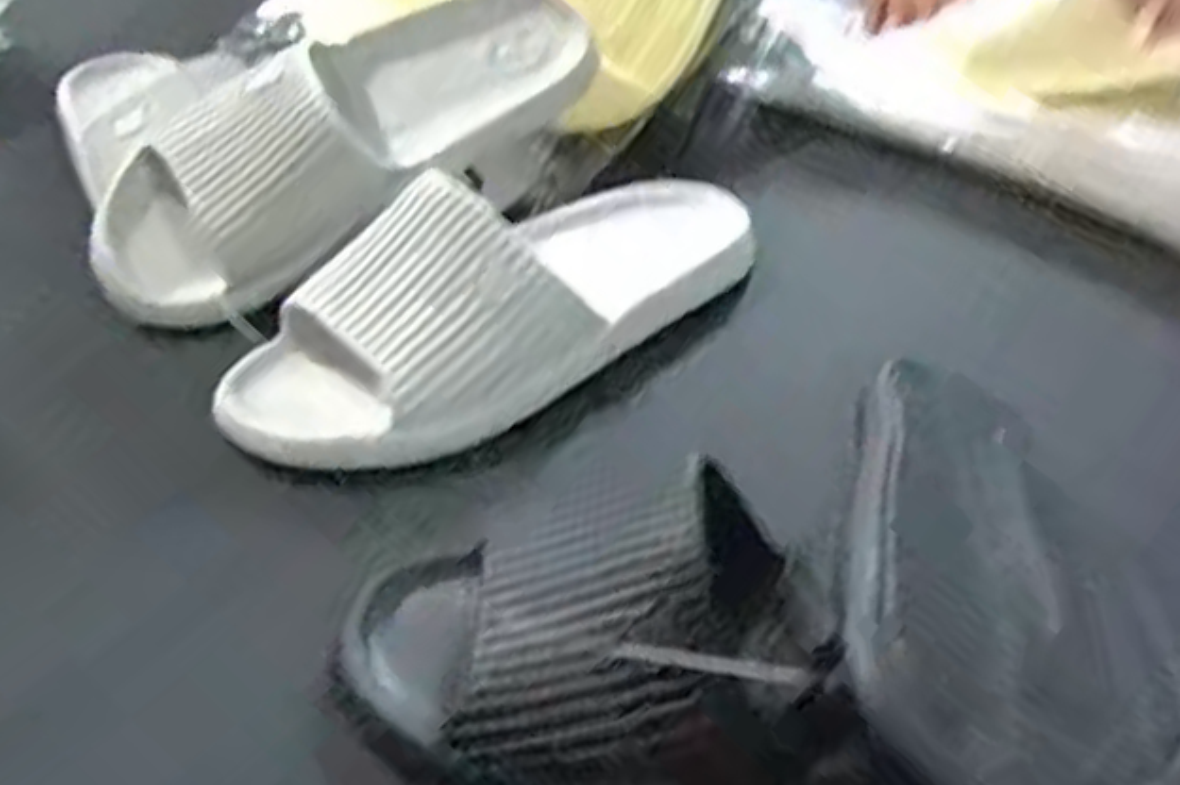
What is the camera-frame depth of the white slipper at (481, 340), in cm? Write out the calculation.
Edges: (244, 454), (674, 179)
Physical size across the view ≈ 23.6 cm
Size in the image = √((674 − 244)² + (454 − 179)²) = 510 px
Focal length ≈ 1270 px
Depth = focal length × physical size / size in the image = 1270 × 23.6 / 510 = 58.8 cm
